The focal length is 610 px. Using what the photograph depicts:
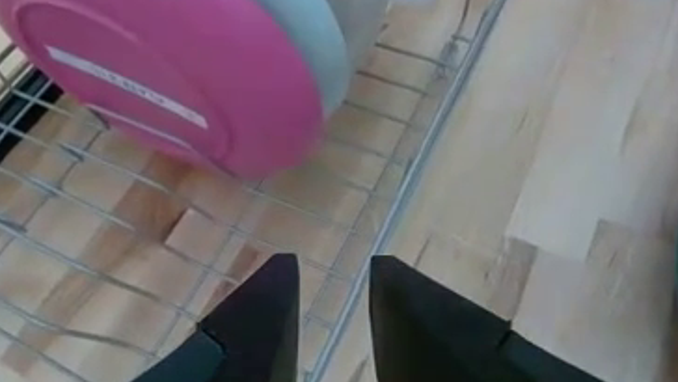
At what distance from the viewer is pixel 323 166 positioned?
0.38 m

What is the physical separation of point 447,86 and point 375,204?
0.10m

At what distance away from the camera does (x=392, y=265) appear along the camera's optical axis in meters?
0.10

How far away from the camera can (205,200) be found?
1.208 feet

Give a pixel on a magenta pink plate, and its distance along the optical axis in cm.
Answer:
(151,25), 23.8 cm

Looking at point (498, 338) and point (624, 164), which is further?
point (624, 164)

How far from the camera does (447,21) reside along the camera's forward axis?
17.49 inches

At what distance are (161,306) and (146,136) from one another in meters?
0.10

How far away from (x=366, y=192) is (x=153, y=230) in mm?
131

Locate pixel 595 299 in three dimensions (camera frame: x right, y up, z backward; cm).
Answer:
(13.3, -5.7, -33.2)

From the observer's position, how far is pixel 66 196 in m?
0.37

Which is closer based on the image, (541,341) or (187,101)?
(187,101)

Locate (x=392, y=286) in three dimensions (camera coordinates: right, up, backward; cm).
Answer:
(0.8, -1.4, -9.1)

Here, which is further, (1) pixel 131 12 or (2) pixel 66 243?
(2) pixel 66 243

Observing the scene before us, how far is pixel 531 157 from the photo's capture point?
380mm

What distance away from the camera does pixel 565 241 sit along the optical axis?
350 mm

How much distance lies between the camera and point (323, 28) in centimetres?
24.8

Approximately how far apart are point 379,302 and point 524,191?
29.1cm
